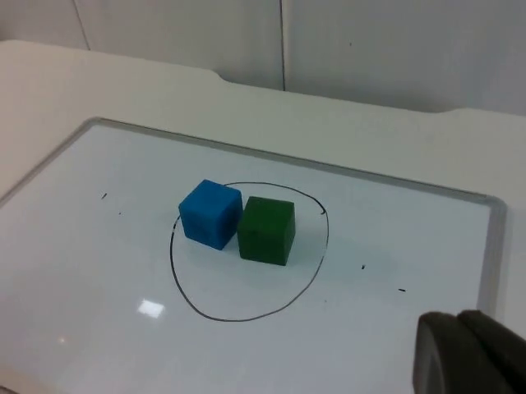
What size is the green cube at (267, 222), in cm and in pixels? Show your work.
True span ≈ 6.6 cm
Opposite edges: (261, 261), (271, 199)
Apparent span = sqrt((271 - 261)^2 + (261 - 199)^2) = 63 px
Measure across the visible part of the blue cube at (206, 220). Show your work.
True span ≈ 6.7 cm
Opposite edges: (199, 241), (219, 184)
Apparent span = sqrt((219 - 199)^2 + (241 - 184)^2) = 60 px
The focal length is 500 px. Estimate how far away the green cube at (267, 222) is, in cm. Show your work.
Distance from the camera = focal length * true span / apparent span = 500 * 6.6 / 63 = 52.4 cm
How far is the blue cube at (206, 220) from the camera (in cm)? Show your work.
Distance from the camera = focal length * true span / apparent span = 500 * 6.7 / 60 = 55.8 cm
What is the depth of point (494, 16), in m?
0.633
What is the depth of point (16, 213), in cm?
61.2
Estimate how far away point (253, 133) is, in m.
0.711
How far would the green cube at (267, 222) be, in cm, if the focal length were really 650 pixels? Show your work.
Distance from the camera = focal length * true span / apparent span = 650 * 6.6 / 63 = 68.1 cm
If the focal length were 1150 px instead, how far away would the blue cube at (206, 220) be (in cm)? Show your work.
Distance from the camera = focal length * true span / apparent span = 1150 * 6.7 / 60 = 128.4 cm
